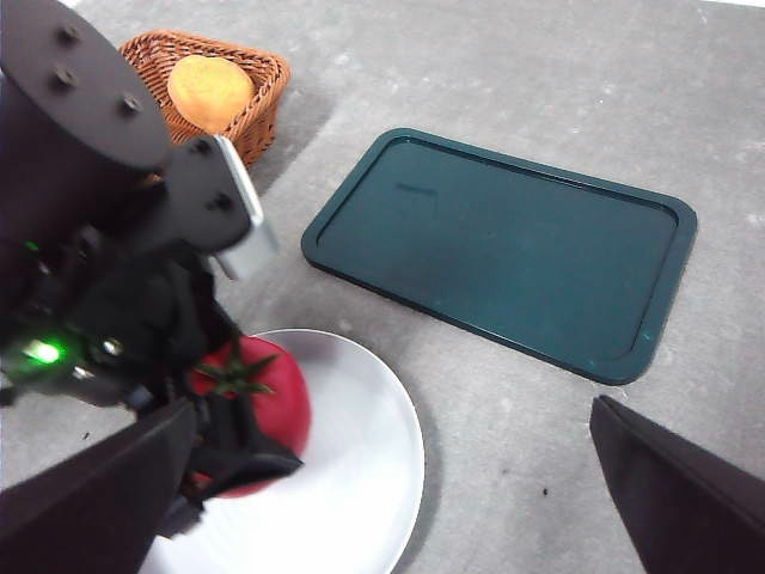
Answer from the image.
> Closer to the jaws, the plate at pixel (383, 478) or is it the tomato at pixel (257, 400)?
That's the tomato.
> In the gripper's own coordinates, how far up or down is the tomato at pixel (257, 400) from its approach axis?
Move 0.073 m down.
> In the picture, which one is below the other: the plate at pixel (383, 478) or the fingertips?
In the picture, the plate at pixel (383, 478) is below the fingertips.
